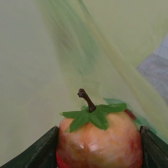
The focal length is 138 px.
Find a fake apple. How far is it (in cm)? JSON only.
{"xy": [98, 140], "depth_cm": 7.3}
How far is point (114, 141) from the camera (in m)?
0.073
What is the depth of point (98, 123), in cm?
7.9
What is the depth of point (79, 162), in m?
0.070
